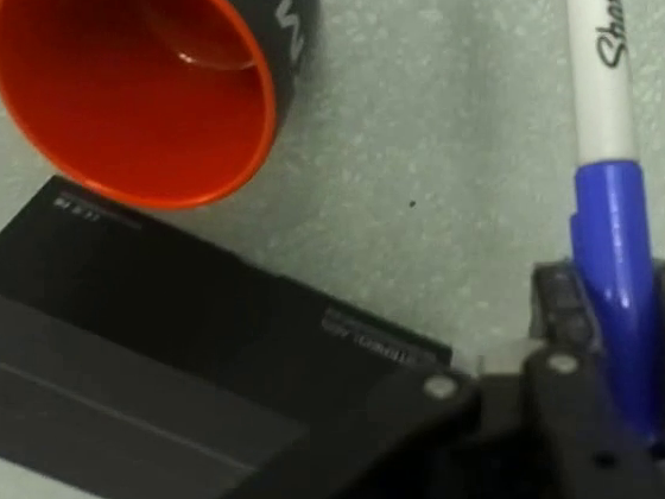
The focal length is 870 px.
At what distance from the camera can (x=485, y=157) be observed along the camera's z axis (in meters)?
0.347

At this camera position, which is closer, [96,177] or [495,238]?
[96,177]

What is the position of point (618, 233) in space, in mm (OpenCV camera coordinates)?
(52, -3, 154)

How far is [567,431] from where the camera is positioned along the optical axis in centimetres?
10.2

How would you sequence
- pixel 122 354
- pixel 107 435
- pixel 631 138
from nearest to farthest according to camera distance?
pixel 631 138
pixel 122 354
pixel 107 435

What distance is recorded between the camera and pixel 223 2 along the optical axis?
9.51 inches

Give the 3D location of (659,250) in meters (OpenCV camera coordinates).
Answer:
(0.137, 0.000, 0.351)

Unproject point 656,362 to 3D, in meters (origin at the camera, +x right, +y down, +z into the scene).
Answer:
(0.057, 0.020, 0.149)

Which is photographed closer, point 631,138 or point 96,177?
point 631,138

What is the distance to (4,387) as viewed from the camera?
0.384 meters

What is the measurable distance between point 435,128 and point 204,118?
9.1 centimetres

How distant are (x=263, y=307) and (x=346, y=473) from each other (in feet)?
0.953

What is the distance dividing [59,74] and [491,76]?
151mm

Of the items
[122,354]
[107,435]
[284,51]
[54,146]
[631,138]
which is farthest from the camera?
[107,435]

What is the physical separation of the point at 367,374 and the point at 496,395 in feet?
0.844

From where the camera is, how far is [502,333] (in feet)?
1.309

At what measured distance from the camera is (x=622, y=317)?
15.2cm

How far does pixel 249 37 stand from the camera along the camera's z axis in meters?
0.248

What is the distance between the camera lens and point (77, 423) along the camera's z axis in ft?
1.269

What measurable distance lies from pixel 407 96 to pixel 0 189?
20.1cm

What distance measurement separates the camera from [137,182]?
11.64 inches

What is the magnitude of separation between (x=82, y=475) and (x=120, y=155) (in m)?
0.174

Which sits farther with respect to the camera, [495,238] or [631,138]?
[495,238]
